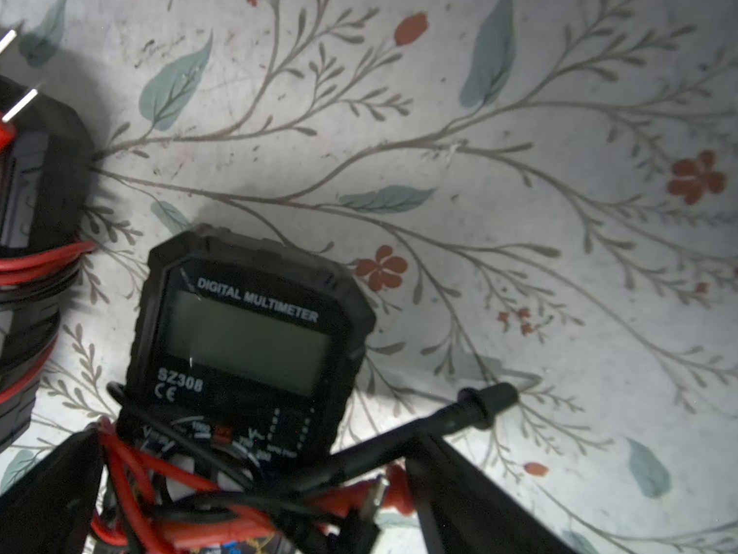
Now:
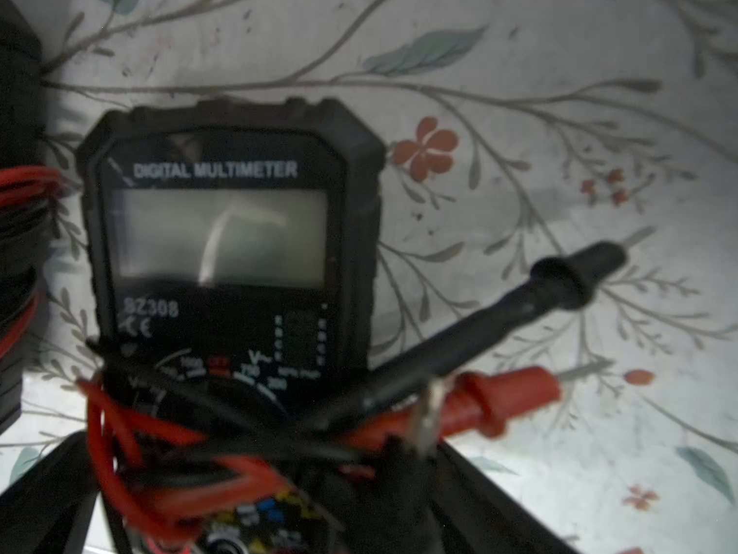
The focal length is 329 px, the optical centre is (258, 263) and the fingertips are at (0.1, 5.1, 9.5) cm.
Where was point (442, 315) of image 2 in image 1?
[384, 395]
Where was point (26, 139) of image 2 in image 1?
[71, 217]
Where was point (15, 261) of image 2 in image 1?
[47, 307]
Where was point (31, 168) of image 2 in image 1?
[75, 244]
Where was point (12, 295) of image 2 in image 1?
[41, 333]
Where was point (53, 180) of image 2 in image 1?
[89, 249]
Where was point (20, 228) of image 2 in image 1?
[59, 288]
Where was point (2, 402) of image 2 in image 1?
[18, 417]
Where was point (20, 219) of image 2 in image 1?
[60, 281]
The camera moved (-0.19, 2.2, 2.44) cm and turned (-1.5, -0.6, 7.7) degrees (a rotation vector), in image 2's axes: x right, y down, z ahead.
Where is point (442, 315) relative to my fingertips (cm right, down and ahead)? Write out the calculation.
In image 1: (384, 395)
Lens distortion: small, but non-square pixels can throw off triangulation
Depth by eye ≈ 10.2 cm
Right of the camera = (x - centre x) * depth / focal length = (442 - 258) * 10.2 / 329 = 5.7 cm
Down from the camera = (y - centre y) * depth / focal length = (315 - 263) * 10.2 / 329 = 1.6 cm
Offset = (right, down, depth) - fingertips = (5.7, 1.6, 10.2) - (0.1, 5.1, 9.5) = (5.6, -3.5, 0.7) cm
Is that point where the fingertips would close? no
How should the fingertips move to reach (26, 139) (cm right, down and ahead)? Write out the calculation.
In image 1: (71, 217)
Lens distortion: small
Without the rotation = (71, 217) rotated by (1.5, 0.6, -7.7) degrees = (70, 234)
Shift in y = 234 - 139 = 95 px
Pixels from centre = 234 - 263 = -29 px
Depth = (focal length * move down - pixels from centre * move ahead) / shift = (329 * 2.2 - (-29) * 2.44) / 95 = (723.8 - (-70.76)) / 95 = 794.56 / 95 = 8.4 cm
Right of the camera ≈ -5.9 cm
Down from the camera ≈ -2.9 cm
Offset = (right, down, depth) - fingertips = (-5.9, -2.9, 8.4) - (0.1, 5.1, 9.5) = (-6.0, -8.0, -1.1) cm
Is that point where the fingertips would close? no
